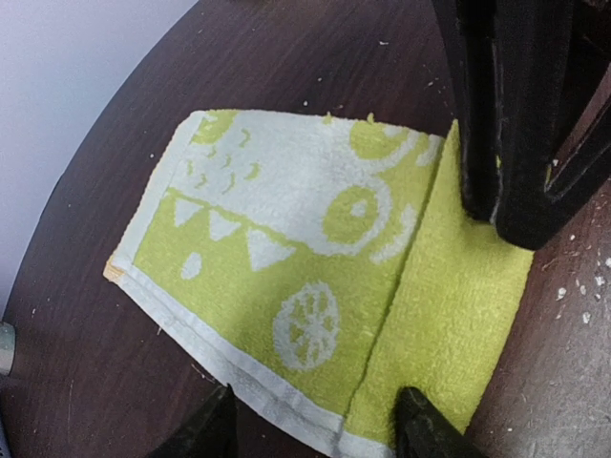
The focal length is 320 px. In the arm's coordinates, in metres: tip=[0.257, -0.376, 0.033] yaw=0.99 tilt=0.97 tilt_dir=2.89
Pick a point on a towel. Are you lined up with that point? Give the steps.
Towel: pixel (304, 250)
Where the gripper would land, going straight down: (331, 403)
Offset right in the picture: about -0.010 m
Offset up in the picture: about 0.059 m
Picture right, in the arm's axes = (cos(yaw), sin(yaw)) = (cos(0.99), sin(0.99)) = (0.549, 0.836)
Picture up, in the arm's axes = (-sin(yaw), cos(yaw)) = (-0.836, 0.549)
Move = offset right * picture right + offset up * picture up = -0.010 * (0.549, 0.836) + 0.059 * (-0.836, 0.549) = (-0.055, 0.024) m
New position = tip + move = (0.257, -0.376) + (-0.055, 0.024) = (0.202, -0.352) m
Length of the move = sqrt((-0.055)^2 + 0.024^2) = 0.060 m
Lined up (within 0.02 m)? 0.060 >= 0.02, so no
